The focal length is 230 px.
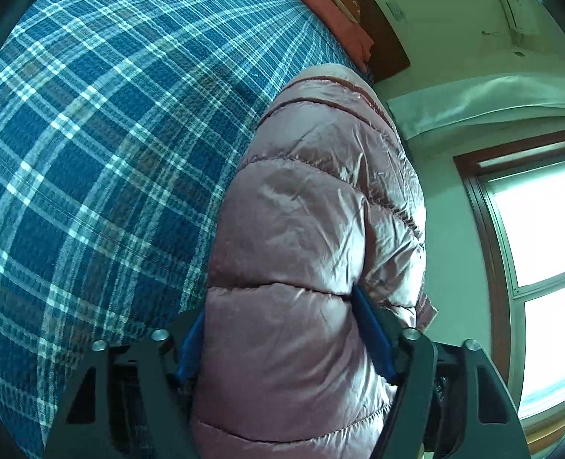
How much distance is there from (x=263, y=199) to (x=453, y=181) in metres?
0.990

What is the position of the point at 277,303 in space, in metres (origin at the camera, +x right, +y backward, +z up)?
(-0.002, -0.089, -0.030)

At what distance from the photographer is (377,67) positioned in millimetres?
1287

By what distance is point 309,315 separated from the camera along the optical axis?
0.293 ft

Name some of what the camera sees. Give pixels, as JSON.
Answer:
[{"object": "plaid bed", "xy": [102, 160]}]

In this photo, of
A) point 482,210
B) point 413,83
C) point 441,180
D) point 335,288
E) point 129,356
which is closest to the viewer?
point 129,356

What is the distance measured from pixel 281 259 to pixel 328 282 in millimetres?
23

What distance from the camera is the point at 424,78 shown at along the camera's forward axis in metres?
1.129

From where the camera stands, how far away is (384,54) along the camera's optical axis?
1190mm

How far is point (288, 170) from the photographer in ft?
0.365

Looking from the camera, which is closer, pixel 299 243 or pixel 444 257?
pixel 299 243

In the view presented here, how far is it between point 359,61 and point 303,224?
1.363 m

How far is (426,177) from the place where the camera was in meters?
0.840

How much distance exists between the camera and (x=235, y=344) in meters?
0.085

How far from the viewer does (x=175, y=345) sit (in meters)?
0.072

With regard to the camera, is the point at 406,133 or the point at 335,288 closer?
the point at 335,288

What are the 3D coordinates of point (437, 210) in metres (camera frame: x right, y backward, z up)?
(0.625, -0.761, 0.081)
